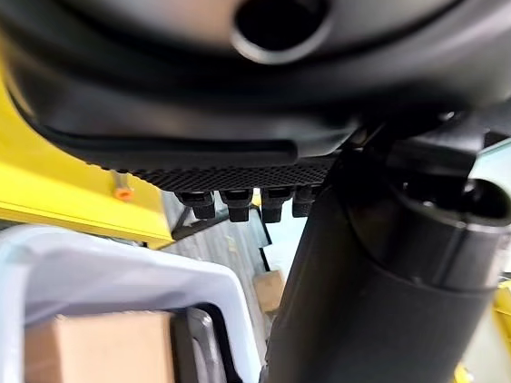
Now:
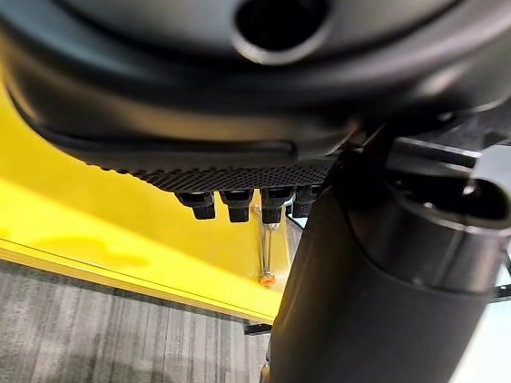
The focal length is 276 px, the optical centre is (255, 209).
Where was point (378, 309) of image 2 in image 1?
on the gripper
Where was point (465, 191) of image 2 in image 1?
on the gripper
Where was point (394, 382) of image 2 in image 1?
on the gripper
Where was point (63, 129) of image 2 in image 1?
on the gripper
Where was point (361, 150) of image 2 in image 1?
on the gripper
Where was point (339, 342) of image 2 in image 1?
on the gripper
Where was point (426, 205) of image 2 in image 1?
on the gripper
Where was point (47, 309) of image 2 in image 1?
out of view
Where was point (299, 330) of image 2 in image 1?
on the gripper
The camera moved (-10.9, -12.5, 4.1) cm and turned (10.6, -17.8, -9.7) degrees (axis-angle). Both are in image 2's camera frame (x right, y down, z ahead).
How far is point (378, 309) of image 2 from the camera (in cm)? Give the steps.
Same point in image 1: it moves with the camera, so can't triangulate
Depth by eye ≈ 5.9 cm
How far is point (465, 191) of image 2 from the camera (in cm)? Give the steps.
Same point in image 1: it moves with the camera, so can't triangulate
Depth by eye ≈ 5.9 cm
